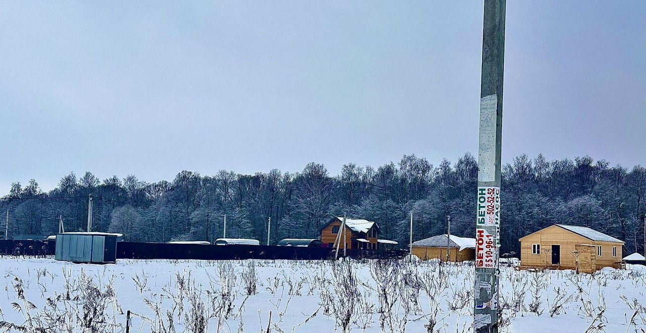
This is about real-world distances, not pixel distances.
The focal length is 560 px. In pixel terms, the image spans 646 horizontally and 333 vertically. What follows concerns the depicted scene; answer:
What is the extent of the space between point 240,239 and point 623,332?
5310 centimetres

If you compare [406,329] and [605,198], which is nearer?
[406,329]

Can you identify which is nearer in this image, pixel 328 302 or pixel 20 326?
pixel 20 326

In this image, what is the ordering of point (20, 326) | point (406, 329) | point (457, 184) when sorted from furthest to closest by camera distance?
point (457, 184)
point (406, 329)
point (20, 326)

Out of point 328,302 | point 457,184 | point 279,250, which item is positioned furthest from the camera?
point 457,184

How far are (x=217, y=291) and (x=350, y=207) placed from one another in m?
61.7

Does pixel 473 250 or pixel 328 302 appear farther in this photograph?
pixel 473 250

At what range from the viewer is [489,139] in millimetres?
3600

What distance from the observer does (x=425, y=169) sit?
7988 cm

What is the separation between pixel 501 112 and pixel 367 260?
104 feet

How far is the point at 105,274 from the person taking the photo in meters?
17.4

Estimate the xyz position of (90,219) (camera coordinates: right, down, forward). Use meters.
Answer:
(-16.32, 3.73, 39.03)

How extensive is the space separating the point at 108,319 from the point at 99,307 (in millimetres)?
362

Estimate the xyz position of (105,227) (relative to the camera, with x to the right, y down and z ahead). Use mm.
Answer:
(-31181, 8707, 79750)

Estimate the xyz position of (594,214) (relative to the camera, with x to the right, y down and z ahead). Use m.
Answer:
(26.82, 4.71, 55.06)

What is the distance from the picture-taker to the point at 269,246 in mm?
40062

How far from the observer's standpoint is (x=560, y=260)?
32.1 m

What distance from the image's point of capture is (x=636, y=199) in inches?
2304

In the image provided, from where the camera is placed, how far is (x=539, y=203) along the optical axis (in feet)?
193

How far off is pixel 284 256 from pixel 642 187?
42183mm

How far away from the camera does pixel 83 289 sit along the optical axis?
880cm

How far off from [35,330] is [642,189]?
2589 inches

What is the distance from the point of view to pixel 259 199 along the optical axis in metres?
78.9
